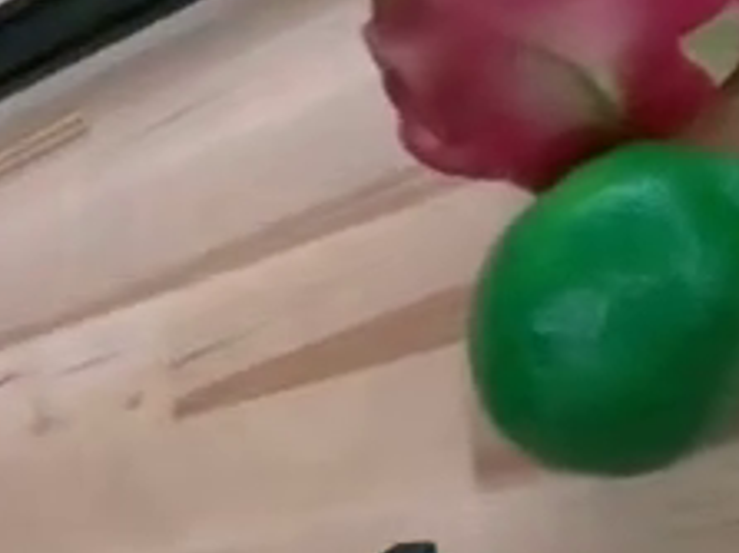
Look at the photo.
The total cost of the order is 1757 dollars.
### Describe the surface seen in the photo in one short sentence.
It is a light wooden surface with darker streaks of grain.

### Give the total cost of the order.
1757 dollars

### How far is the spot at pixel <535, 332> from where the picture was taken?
~8.9 in

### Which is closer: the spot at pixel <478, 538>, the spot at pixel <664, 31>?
The spot at pixel <664, 31>

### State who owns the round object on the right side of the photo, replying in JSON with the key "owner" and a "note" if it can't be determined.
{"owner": null, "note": "The photo doesn't show who owns it."}

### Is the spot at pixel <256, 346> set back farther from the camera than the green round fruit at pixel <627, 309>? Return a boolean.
True

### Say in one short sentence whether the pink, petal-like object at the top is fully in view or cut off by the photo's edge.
It is cut off by the top edge of the photo.

